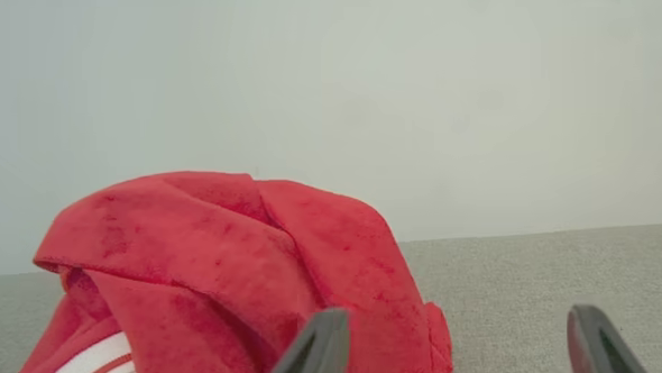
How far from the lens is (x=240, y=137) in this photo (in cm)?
70.2

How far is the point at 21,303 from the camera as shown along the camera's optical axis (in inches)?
19.19

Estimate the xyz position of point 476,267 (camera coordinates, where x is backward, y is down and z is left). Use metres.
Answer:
(-0.424, 0.061, -0.112)

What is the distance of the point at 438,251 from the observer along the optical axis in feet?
1.550

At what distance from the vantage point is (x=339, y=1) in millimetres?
645

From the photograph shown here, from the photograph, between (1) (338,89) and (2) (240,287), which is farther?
(1) (338,89)

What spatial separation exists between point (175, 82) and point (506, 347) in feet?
1.680

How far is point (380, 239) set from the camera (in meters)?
0.282

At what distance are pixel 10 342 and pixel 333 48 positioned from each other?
1.355 ft

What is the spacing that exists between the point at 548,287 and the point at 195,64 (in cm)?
47.2

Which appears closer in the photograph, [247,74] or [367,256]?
[367,256]

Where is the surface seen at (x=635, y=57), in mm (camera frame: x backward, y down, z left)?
(-599, -152, -337)

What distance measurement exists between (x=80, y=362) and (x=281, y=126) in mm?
490

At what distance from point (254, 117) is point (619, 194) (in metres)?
0.443

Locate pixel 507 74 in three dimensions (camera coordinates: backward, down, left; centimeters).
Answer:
(-63.0, -12.8, -19.6)

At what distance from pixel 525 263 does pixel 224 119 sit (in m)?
0.406

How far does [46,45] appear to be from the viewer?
0.714m

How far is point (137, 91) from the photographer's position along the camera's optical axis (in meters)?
0.709

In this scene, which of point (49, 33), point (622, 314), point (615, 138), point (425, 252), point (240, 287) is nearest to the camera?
point (240, 287)

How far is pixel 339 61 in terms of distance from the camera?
0.660m

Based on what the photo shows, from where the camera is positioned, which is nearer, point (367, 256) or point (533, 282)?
point (367, 256)

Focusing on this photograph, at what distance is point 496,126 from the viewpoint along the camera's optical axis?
646 millimetres

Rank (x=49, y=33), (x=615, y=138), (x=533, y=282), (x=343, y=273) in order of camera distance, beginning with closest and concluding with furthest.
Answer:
1. (x=343, y=273)
2. (x=533, y=282)
3. (x=615, y=138)
4. (x=49, y=33)
